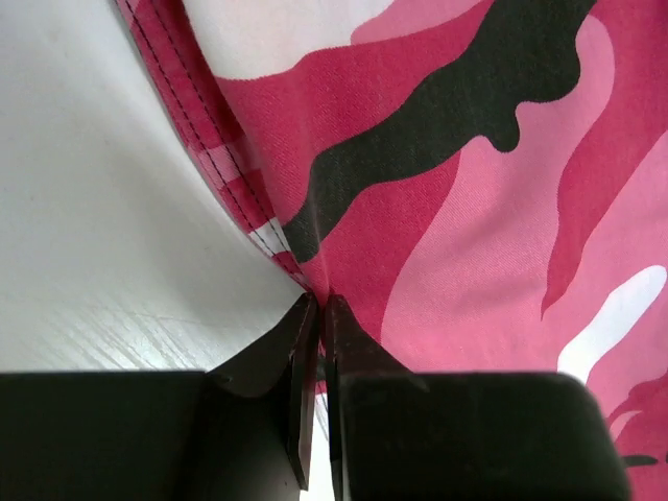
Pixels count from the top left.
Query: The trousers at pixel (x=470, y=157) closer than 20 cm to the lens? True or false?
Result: True
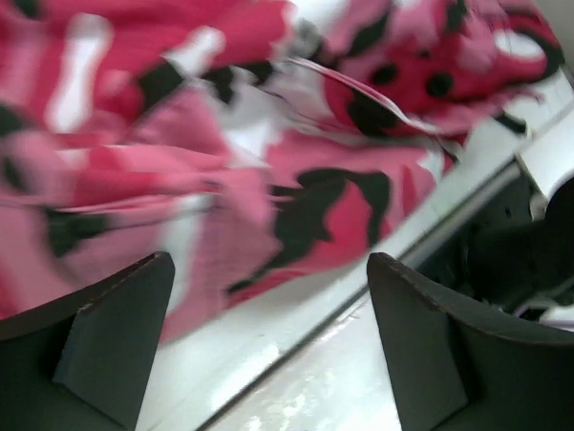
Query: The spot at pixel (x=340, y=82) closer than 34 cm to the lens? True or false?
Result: True
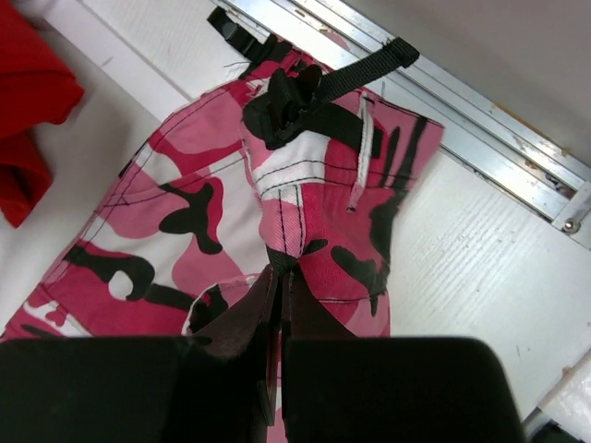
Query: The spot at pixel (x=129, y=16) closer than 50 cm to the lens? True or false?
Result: True
